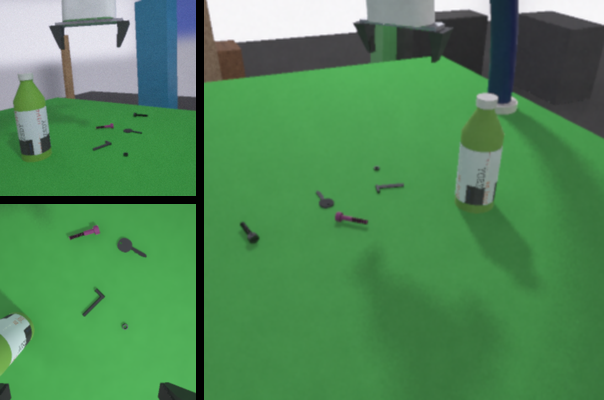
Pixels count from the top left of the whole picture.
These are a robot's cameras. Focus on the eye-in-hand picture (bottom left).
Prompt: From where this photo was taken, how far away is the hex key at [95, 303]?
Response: Looks like 0.330 m.

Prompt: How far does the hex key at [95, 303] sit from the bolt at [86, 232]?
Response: Approximately 0.117 m.

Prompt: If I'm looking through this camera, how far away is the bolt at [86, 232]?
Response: Roughly 0.306 m.

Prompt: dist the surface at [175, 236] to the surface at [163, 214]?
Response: Around 0.044 m, point to point.

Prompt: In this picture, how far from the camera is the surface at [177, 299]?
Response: Around 0.337 m.

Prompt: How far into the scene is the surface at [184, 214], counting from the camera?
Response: It's about 0.313 m away.

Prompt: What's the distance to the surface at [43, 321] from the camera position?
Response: 0.340 m or so.

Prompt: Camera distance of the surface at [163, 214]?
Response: Somewhere near 0.313 m.

